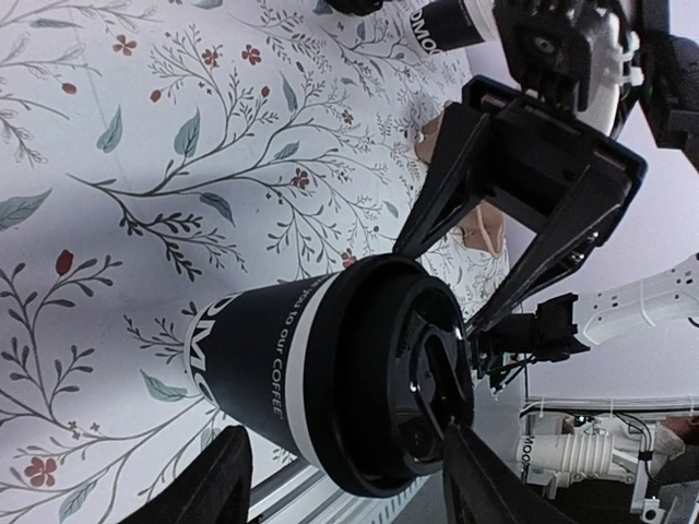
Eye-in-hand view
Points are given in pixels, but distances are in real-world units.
the spot at pixel <351, 60> / the spot at pixel <571, 414> distance - 30.7in.
the spot at pixel <50, 273> / the spot at pixel <234, 209> distance - 4.3in.
the spot at pixel <179, 18> / the spot at pixel <376, 269> distance - 7.8in.
camera range to the spot at pixel <179, 18> - 7.1in.
the spot at pixel <234, 209> vs the spot at pixel <39, 110> farther - The spot at pixel <234, 209>.
